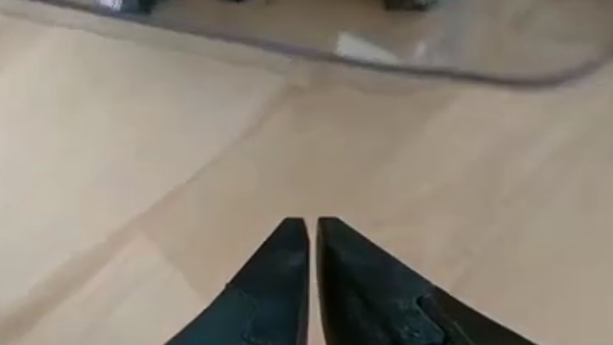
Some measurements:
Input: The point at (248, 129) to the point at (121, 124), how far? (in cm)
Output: Roughly 5.5 cm.
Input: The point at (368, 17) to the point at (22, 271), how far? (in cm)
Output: Roughly 18.6 cm.
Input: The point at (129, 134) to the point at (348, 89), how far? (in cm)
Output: Roughly 9.6 cm.
